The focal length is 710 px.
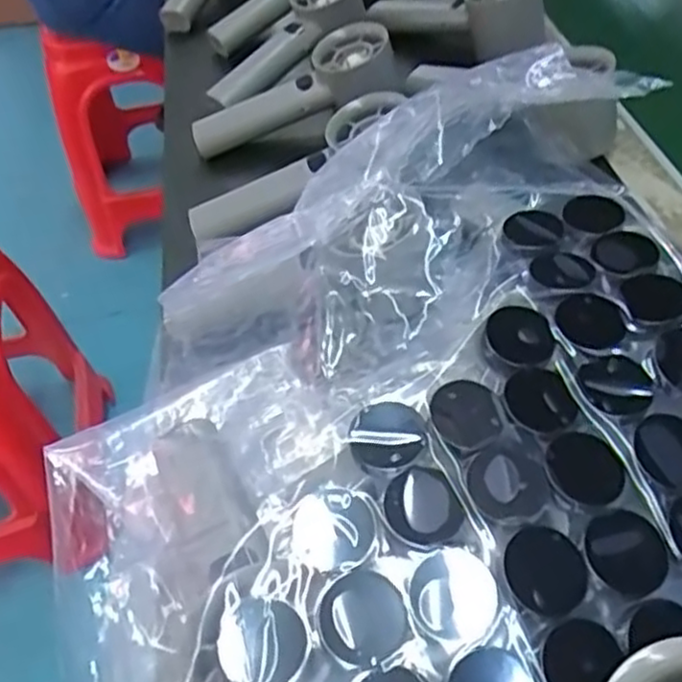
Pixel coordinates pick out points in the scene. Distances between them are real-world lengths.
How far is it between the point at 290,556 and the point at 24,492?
0.860m

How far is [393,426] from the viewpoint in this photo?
277 mm

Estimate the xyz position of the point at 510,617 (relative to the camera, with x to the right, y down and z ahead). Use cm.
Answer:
(5.6, 9.1, 23.7)

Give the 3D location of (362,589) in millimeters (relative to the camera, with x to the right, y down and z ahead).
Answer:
(7, 84, 243)

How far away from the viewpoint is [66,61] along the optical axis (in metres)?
1.257

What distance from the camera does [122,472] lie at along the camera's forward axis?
1.173 ft

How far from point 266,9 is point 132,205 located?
938 millimetres

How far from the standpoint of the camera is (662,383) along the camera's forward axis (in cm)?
28.2

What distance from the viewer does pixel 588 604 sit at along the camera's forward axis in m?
0.240

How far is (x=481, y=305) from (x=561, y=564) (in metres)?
0.119

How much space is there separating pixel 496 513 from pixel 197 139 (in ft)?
1.269

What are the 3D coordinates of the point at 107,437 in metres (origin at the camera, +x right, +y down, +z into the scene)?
(-0.121, 0.050, 0.369)

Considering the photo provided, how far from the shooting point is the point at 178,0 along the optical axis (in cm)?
66.4

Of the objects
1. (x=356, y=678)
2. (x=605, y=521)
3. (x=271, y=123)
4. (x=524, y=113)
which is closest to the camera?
(x=356, y=678)

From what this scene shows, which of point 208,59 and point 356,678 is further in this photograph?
point 208,59

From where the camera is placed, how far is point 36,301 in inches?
45.13

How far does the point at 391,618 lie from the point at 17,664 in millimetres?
1079

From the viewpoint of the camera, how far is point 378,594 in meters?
0.242

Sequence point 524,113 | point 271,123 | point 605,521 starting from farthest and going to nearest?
point 271,123
point 524,113
point 605,521

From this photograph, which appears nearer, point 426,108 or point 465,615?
point 465,615

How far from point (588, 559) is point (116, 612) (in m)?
0.207

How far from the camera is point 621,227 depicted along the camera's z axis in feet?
1.114

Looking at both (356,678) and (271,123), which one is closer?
(356,678)
